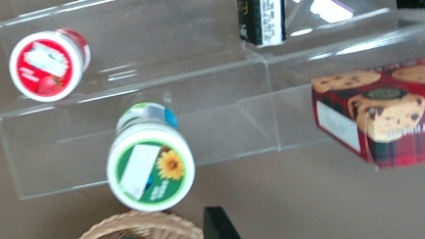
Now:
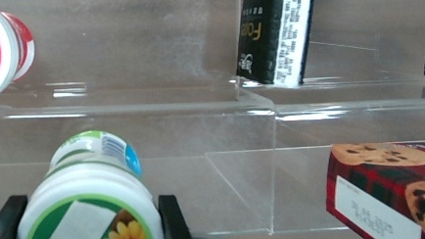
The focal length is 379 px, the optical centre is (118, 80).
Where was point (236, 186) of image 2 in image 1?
[248, 121]
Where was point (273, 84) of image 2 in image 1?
[262, 44]
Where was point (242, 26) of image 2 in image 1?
[237, 3]
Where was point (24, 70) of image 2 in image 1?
[86, 66]
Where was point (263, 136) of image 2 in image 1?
[261, 83]
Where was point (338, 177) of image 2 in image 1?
[318, 102]
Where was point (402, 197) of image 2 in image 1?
[347, 107]
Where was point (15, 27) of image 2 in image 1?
[75, 41]
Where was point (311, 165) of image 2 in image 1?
[301, 96]
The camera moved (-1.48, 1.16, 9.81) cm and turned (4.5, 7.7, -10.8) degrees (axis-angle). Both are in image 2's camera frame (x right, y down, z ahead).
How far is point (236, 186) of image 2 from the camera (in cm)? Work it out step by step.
In image 1: (248, 121)
Lens distortion: small
With the camera's turn undone = (248, 121) rotated by (-4.5, -7.7, 10.8) degrees = (183, 168)
Parallax in x = 183 - 236 = -53 px
Pixels from centre = 183 - 118 = 65 px
Depth = (focal length * move right - pixels from centre * move ahead) / parallax = (379 * (-1.48) - 65 * 9.81) / (-53) = (-560.92 - 637.65) / (-53) = -1198.57 / (-53) = 22.6 cm
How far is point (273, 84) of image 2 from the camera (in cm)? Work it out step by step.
In image 1: (262, 44)
Lens distortion: small
With the camera's turn undone = (262, 44) rotated by (-4.5, -7.7, 10.8) degrees = (208, 96)
Parallax in x = 208 - 273 = -65 px
Pixels from centre = 208 - 118 = 90 px
Depth = (focal length * move right - pixels from centre * move ahead) / parallax = (379 * (-1.48) - 90 * 9.81) / (-65) = (-560.92 - 882.9) / (-65) = -1443.82 / (-65) = 22.2 cm
